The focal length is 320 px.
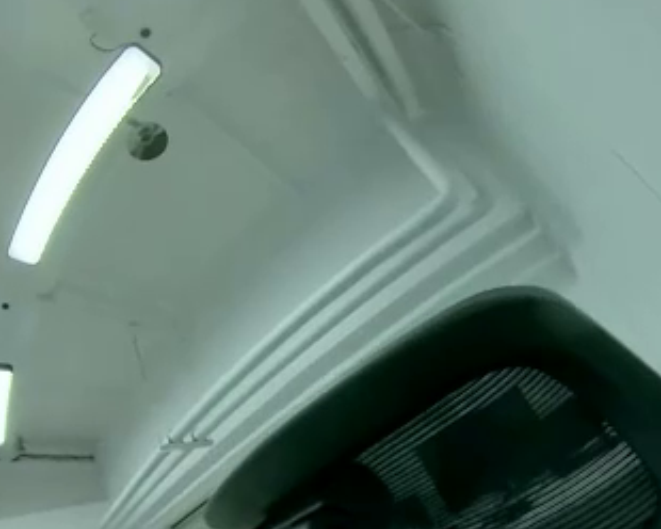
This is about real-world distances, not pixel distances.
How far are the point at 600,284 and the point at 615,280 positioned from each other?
160mm

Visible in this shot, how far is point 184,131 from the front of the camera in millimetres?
2024

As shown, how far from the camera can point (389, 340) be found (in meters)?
1.867

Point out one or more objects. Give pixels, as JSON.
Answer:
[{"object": "backrest", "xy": [504, 468]}]

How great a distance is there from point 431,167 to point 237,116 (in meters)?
1.254

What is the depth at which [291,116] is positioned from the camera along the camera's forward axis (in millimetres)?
2158

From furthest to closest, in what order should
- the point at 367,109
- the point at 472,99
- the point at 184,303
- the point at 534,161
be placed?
the point at 184,303 → the point at 367,109 → the point at 472,99 → the point at 534,161

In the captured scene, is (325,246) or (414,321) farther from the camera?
(325,246)

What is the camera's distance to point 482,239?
164.1 centimetres

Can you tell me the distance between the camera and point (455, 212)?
1.507m

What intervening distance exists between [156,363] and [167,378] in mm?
248

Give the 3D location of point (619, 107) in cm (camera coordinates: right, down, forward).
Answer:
(75.9, -53.5, 70.8)

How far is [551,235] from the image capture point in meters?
1.499

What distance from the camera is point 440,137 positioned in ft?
6.202

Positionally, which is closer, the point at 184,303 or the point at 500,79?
the point at 500,79

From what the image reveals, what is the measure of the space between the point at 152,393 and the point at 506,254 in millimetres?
3293

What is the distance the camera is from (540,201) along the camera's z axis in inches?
59.03

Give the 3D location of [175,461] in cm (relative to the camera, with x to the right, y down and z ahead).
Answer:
(-129.3, 138.3, 221.4)
